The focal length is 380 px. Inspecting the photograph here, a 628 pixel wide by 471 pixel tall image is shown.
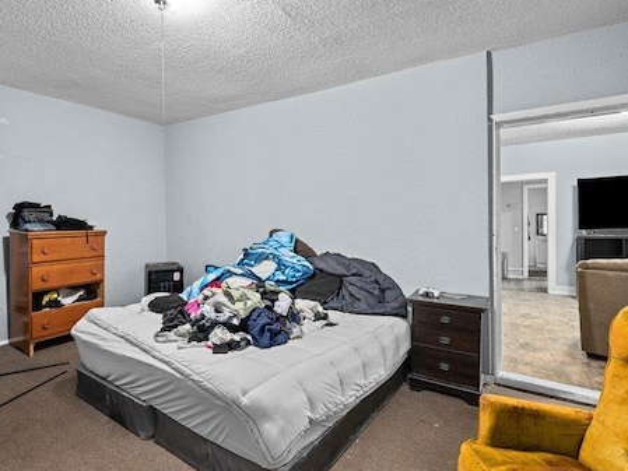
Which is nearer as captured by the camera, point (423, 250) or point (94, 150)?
point (423, 250)

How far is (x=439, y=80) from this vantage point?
128 inches

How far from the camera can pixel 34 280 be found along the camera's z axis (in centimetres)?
326

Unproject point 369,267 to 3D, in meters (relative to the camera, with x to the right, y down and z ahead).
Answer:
(0.49, 0.28, 3.50)

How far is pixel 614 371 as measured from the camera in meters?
1.55

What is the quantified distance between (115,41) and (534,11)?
2.87 metres

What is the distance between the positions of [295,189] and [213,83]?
53.3 inches

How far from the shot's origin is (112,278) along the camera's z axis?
4.48 m

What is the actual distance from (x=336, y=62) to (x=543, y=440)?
285 cm

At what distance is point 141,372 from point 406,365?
1999 mm

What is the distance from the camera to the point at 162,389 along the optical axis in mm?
1973

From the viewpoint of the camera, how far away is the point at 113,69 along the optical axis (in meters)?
3.13

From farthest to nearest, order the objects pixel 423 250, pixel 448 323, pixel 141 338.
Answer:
pixel 423 250
pixel 448 323
pixel 141 338

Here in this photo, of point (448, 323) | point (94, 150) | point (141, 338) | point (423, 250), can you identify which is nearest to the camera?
point (141, 338)

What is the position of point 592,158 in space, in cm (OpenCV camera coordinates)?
(448, -127, 656)

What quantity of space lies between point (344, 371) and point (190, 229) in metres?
3.44

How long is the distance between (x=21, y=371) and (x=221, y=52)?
10.2 feet

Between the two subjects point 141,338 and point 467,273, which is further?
point 467,273

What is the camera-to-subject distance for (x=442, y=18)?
2.52 meters

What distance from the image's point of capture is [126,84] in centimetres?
350

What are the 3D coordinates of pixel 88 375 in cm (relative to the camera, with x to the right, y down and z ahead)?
(-153, 95, 247)

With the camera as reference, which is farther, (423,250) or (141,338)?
(423,250)

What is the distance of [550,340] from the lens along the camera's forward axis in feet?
13.9
